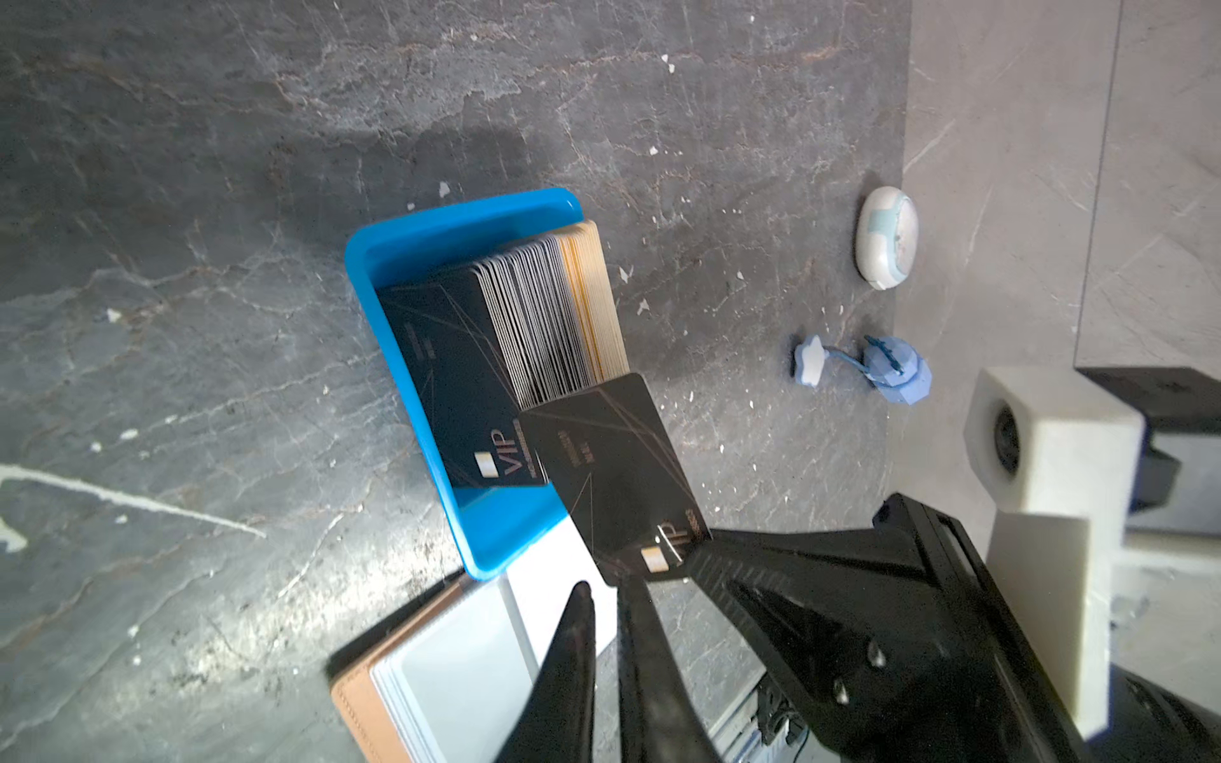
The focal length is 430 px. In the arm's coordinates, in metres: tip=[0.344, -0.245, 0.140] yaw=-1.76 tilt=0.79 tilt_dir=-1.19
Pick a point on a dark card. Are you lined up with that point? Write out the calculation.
Dark card: pixel (600, 438)
Spot straight below the gripper: (455, 493)
Offset right in the image ≈ 0.041 m
Offset up in the image ≈ 0.020 m
Image right, in the arm's axes = (cos(yaw), sin(yaw)) = (cos(-1.76), sin(-1.76)) = (-0.188, -0.982)
Image up, in the arm's axes = (-sin(yaw), cos(yaw)) = (0.982, -0.188)
Move = offset right × image right + offset up × image up = 0.041 × (-0.188, -0.982) + 0.020 × (0.982, -0.188) = (0.012, -0.044) m
Goal = tip + move = (0.344, -0.245) + (0.012, -0.044) = (0.356, -0.289) m
Length of the move = √(0.012² + (-0.044)²) = 0.046 m
Lined up (within 0.02 m)? 0.046 ≥ 0.02, so no
